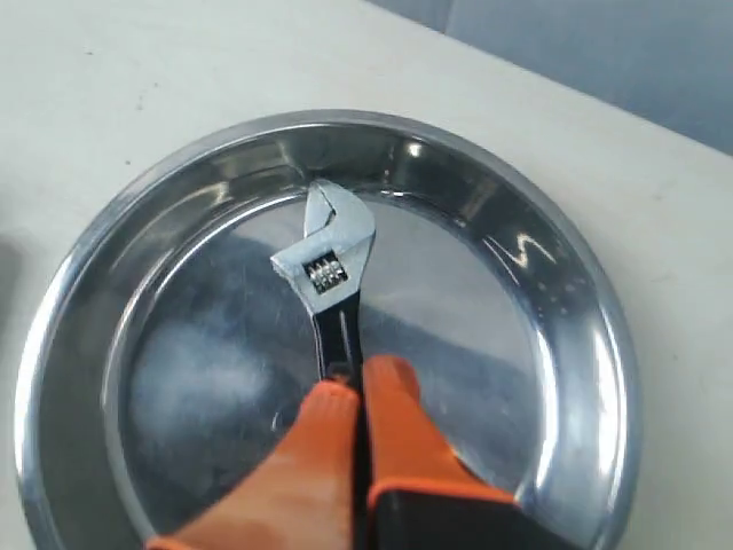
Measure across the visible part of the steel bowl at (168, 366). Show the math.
Real span ~ 23.0 cm
Edges: (31, 330), (626, 329)
Span in pixels = sqrt((626 - 31)**2 + (330 - 329)**2) = 595 px
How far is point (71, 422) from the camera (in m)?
0.23
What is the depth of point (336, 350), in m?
0.25
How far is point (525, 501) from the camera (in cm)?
23.1
